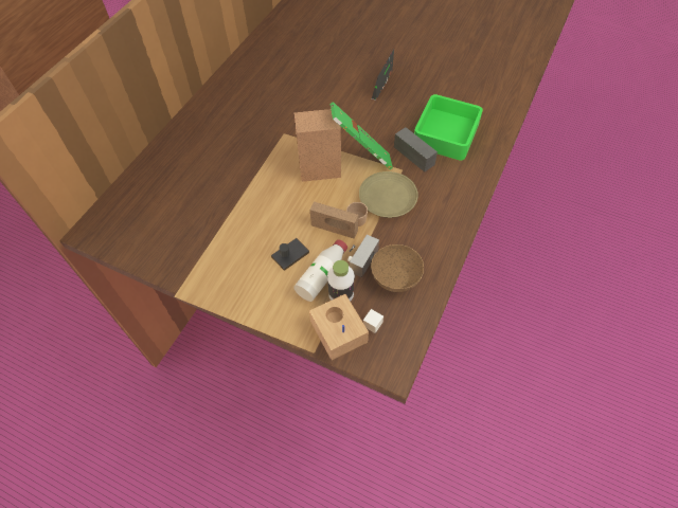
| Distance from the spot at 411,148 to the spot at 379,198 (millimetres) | 147 mm |
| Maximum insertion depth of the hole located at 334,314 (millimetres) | 22 mm |
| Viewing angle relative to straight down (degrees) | 33 deg |
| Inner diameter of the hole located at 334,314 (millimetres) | 34 mm |
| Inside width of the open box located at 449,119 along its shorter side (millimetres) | 120 mm |
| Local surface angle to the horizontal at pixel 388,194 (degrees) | 0 deg |
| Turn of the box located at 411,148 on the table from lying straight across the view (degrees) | 50 deg |
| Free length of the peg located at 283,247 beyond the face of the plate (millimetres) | 23 mm |
